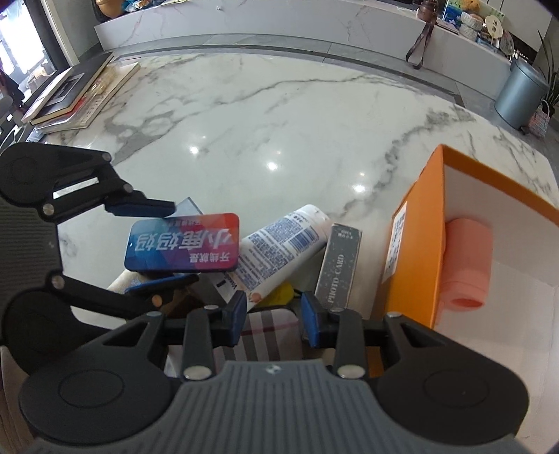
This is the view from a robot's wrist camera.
Input: Which lies at the greater depth: the surface at (x=319, y=228) or the surface at (x=89, y=53)?
Output: The surface at (x=89, y=53) is further away.
Input: What margin of depth does the surface at (x=353, y=147) have over the surface at (x=149, y=346)?
Output: 24.1 cm farther.
Input: Is the surface at (x=453, y=91) further back in the scene than the surface at (x=130, y=245)?
Output: Yes
Input: Taking 4 cm as the threshold, is the surface at (x=229, y=320) beyond it from the camera?
Output: Yes
Input: distance the surface at (x=229, y=320) and the surface at (x=149, y=346)
Output: The distance is about 3.6 cm.
